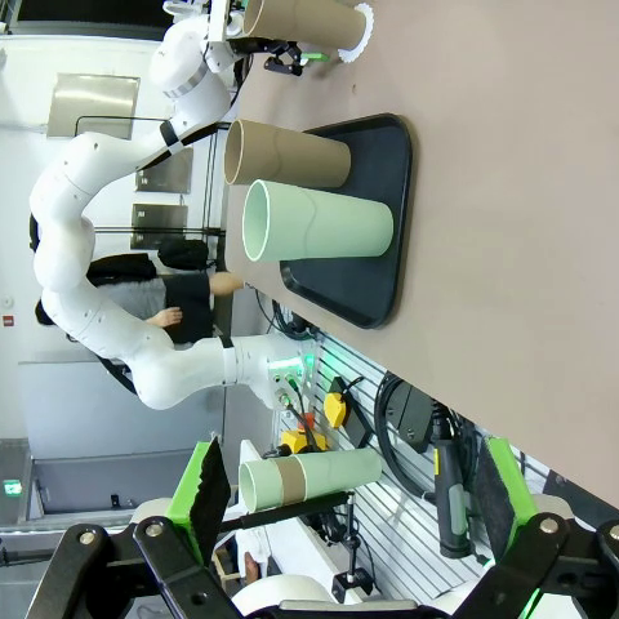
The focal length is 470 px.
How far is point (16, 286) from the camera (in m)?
3.598
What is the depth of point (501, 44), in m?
0.369
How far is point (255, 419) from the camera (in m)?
3.854
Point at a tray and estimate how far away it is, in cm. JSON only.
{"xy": [356, 289], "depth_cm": 61.0}
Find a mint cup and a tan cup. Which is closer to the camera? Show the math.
Mint cup: at (293, 222), depth: about 46.0 cm
Tan cup: at (262, 151), depth: about 54.1 cm
Depths: 46.0 < 54.1
Closer: mint cup
